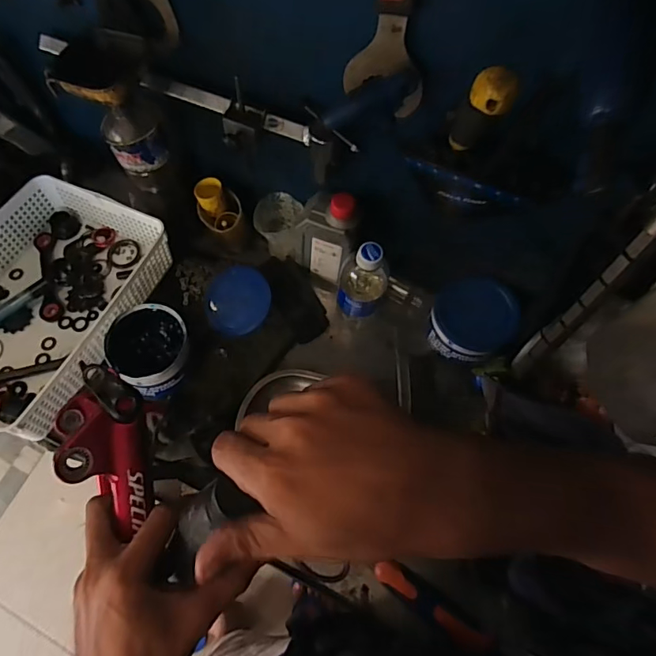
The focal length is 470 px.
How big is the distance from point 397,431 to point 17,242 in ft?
2.247

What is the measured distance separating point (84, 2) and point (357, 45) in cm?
31.1

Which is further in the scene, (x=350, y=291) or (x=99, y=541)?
(x=350, y=291)

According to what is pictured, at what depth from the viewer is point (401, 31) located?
0.389 meters

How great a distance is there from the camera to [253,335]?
669mm

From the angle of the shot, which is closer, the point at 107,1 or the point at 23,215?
the point at 107,1

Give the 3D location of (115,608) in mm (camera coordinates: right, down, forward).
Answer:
(-134, 174, 294)

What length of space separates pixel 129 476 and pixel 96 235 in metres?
0.507

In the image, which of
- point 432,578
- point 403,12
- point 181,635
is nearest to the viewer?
point 181,635

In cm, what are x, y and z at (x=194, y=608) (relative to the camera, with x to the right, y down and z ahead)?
(-9.2, 18.6, 32.0)

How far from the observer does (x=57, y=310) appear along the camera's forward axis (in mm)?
643

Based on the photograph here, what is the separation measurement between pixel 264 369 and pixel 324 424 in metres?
0.427

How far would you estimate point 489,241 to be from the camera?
0.577 metres

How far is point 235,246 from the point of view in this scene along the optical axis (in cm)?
69.3

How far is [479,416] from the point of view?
64.3 cm

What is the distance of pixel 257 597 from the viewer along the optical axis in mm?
1243

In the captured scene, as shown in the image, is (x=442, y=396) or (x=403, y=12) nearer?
(x=403, y=12)

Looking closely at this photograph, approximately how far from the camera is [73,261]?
0.677 m

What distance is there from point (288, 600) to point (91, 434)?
111.8 centimetres

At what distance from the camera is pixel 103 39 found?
0.474 metres

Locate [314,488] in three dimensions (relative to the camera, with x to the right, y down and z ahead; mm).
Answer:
(-8, 77, 233)

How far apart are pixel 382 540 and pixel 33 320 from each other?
61.4 centimetres

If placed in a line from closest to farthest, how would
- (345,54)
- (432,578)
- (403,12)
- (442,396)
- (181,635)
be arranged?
(181,635), (403,12), (345,54), (432,578), (442,396)
